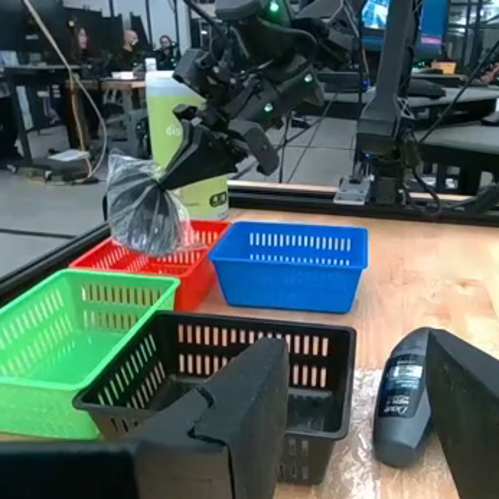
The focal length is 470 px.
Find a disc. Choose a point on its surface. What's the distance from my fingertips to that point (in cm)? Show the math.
Where the fingertips would meet: at (355, 346), depth ≈ 11.0 cm
Disc: at (147, 209), depth ≈ 45.1 cm
Ahead = object depth - fingertip depth = 45.1 - 11.0 = 34.1 cm
Right of the fingertips ≈ -17.0 cm
Down from the fingertips ≈ -7.2 cm
Total distance = sqrt(ahead^2 + right^2 + down^2) = sqrt(34.1^2 + (-17.0)^2 + (-7.2)^2) = 38.8 cm
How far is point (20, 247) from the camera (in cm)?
283.6
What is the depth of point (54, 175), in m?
4.00
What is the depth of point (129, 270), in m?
0.52
